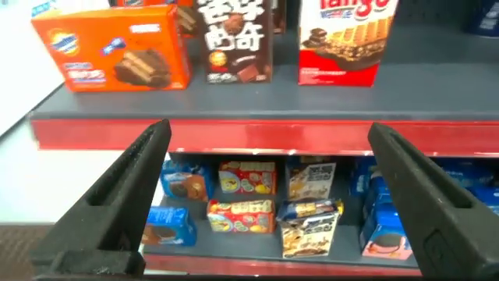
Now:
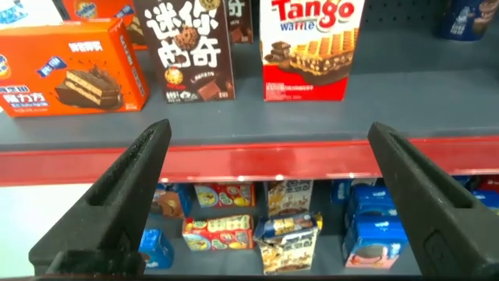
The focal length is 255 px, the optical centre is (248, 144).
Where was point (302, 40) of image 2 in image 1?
[339, 27]
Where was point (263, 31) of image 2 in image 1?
[303, 18]
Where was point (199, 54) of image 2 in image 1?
[243, 38]
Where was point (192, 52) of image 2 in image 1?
[237, 36]
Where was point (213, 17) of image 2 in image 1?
[259, 4]
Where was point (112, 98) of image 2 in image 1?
[161, 77]
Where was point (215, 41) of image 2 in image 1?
[259, 27]
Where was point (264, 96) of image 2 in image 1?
[299, 80]
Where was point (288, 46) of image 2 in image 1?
[324, 33]
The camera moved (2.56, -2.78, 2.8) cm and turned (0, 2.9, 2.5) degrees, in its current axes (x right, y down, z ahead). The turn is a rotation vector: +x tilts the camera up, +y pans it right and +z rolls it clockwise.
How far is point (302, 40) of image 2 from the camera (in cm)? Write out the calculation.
Same point in image 1: (339, 27)
Lens distortion: small
With the camera's turn undone = (339, 27) rotated by (0, -2.9, -2.5) degrees = (320, 25)
Shift in x = 320 - 302 = 18 px
Pixels from centre = 320 - 248 = 72 px
Depth = (focal length * move right - pixels from centre * move ahead) / shift = (255 * 2.56 - 72 * 2.8) / 18 = (652.8 - 201.6) / 18 = 451.2 / 18 = 25.1 cm
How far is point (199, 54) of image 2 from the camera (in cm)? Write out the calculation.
Same point in image 1: (243, 38)
Lens distortion: small
With the camera's turn undone = (243, 38) rotated by (0, -2.9, -2.5) degrees = (225, 38)
Shift in x = 225 - 199 = 26 px
Pixels from centre = 225 - 248 = -23 px
Depth = (focal length * move right - pixels from centre * move ahead) / shift = (255 * 2.56 - (-23) * 2.8) / 26 = (652.8 - (-64.4)) / 26 = 717.2 / 26 = 27.6 cm
